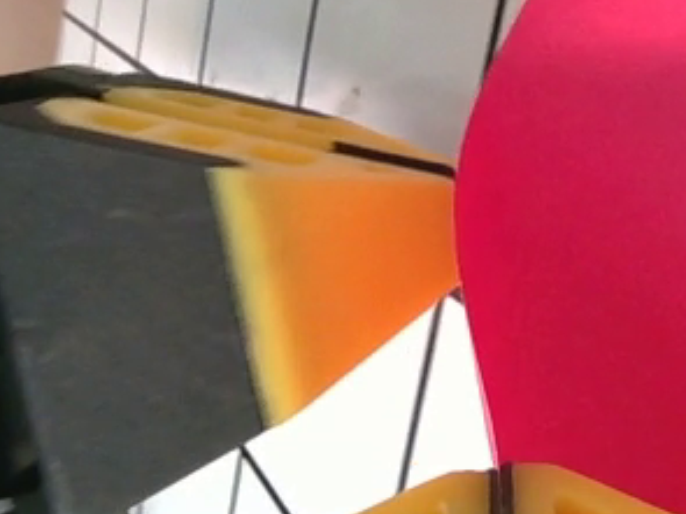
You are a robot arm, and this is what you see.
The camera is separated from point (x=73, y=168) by 12.3 centimetres.
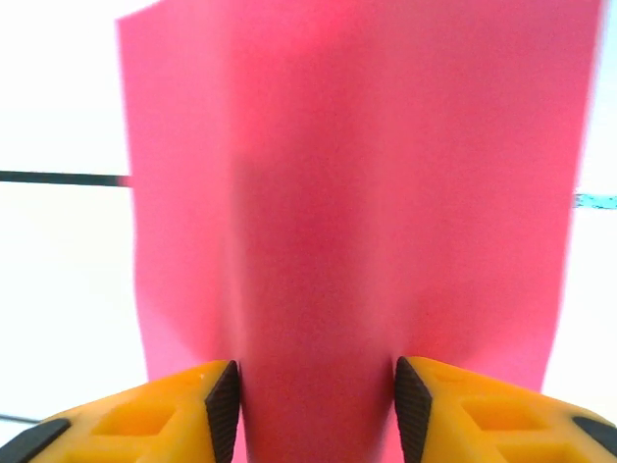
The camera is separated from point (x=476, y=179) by 10.7 centimetres.
